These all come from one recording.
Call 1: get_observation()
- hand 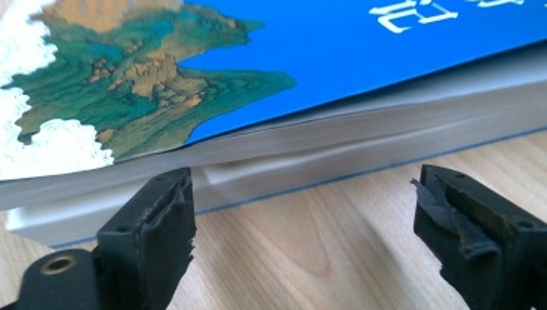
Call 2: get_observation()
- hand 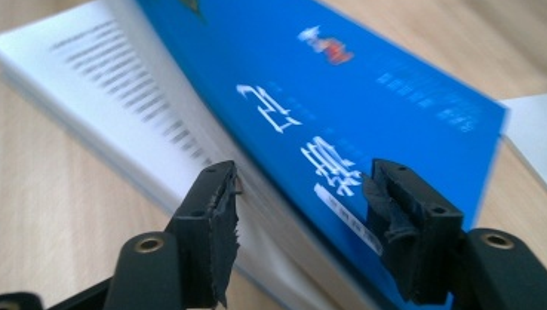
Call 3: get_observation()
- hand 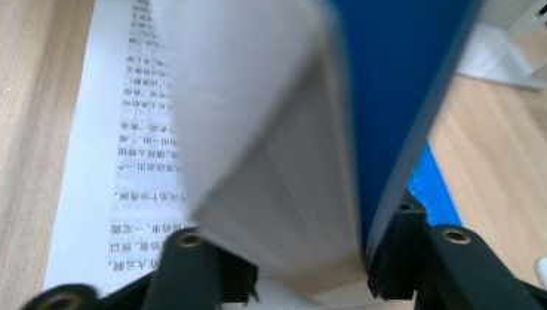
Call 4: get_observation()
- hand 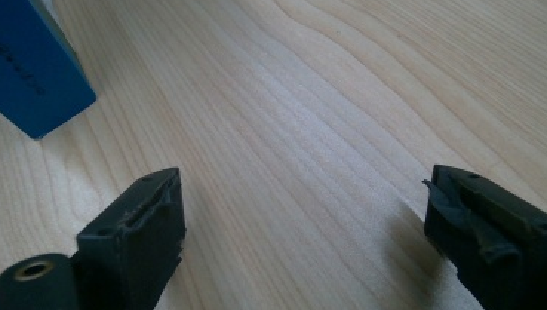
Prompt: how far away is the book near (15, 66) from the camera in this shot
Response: Roughly 0.102 m.

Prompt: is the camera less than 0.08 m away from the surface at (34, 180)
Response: No

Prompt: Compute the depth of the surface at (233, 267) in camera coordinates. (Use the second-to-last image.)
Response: 0.075 m, roughly.

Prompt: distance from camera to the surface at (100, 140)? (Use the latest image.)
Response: The depth is 0.121 m.

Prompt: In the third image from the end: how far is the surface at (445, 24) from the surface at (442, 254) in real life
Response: They're about 0.293 m apart.

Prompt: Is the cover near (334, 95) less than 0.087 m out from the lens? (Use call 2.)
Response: No

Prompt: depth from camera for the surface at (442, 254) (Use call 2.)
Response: Depth: 0.069 m.

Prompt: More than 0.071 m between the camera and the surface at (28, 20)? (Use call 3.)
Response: Yes

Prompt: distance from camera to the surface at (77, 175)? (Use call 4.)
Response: Looks like 0.114 m.

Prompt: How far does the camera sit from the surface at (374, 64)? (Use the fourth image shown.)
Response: Close to 0.139 m.

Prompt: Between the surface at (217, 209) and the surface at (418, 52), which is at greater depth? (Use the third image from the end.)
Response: Looks like the surface at (418, 52).

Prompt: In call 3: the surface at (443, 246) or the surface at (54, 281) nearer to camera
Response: The surface at (443, 246) is the nearer one.

